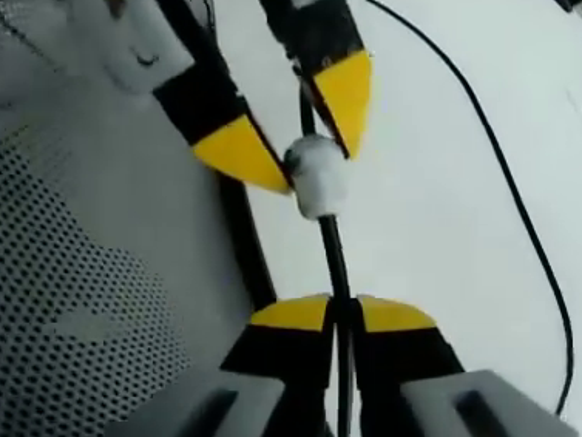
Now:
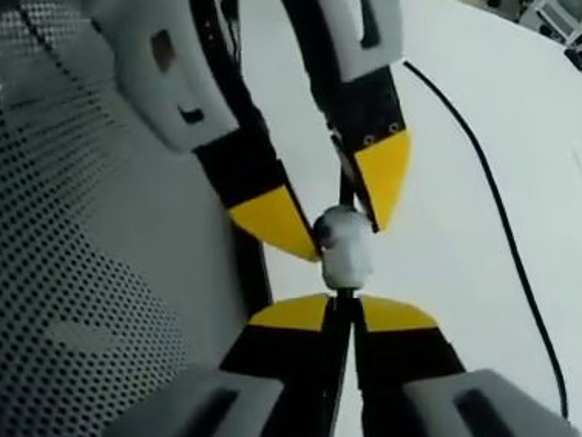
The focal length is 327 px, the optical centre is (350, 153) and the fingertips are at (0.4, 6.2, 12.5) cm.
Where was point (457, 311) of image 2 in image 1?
[456, 250]
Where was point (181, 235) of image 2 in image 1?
[171, 211]
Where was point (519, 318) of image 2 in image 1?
[521, 253]
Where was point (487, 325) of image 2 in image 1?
[488, 263]
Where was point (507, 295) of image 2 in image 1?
[507, 232]
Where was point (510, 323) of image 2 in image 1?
[512, 257]
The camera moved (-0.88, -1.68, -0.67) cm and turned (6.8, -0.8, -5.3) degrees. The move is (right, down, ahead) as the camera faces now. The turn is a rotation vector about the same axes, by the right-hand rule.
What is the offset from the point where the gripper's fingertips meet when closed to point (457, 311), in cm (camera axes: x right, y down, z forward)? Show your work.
Match in image 1: (456, 250)
Lens distortion: too large to triangulate
Depth by eye ~ 27.0 cm
Right of the camera ~ 10.1 cm
Down from the camera ~ 14.8 cm
From the fingertips = (right, down, depth) - fingertips = (10.1, 14.8, 27.0) - (0.4, 6.2, 12.5) = (9.7, 8.6, 14.5) cm
Between the fingers? no
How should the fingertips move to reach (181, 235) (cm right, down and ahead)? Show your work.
Match in image 1: (171, 211)
Lens distortion: too large to triangulate
Depth by eye ~ 22.4 cm
Right of the camera ~ -13.1 cm
Down from the camera ~ 6.3 cm
From the fingertips = (right, down, depth) - fingertips = (-13.1, 6.3, 22.4) - (0.4, 6.2, 12.5) = (-13.5, 0.1, 9.9) cm
Between the fingers? no
